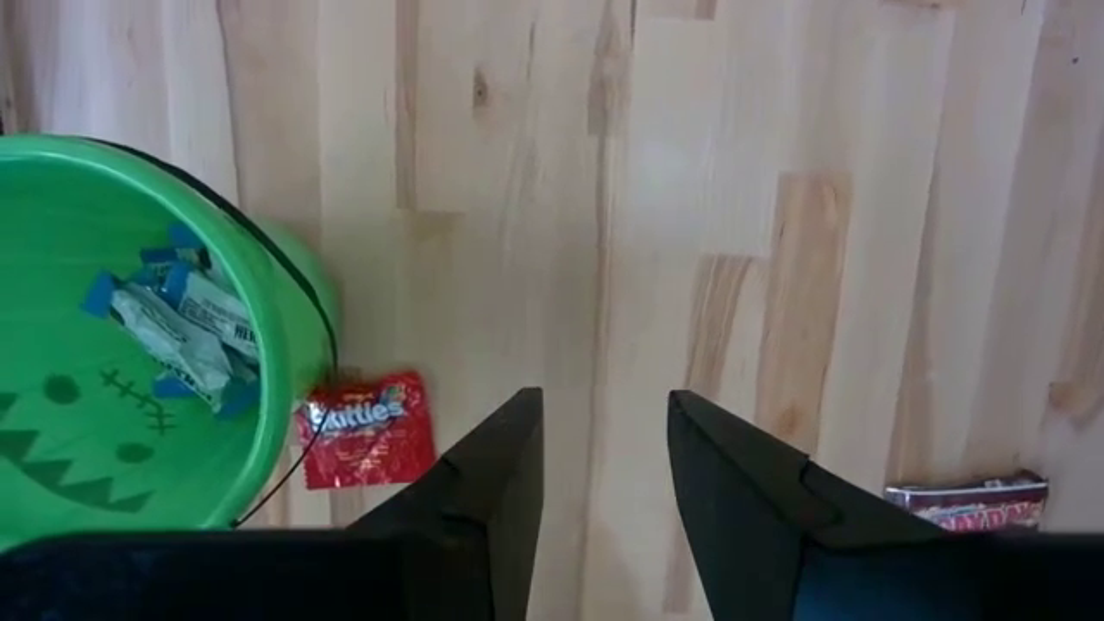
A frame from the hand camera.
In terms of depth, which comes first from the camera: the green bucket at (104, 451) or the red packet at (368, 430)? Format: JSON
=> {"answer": "green bucket"}
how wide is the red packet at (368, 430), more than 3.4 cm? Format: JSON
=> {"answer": true}
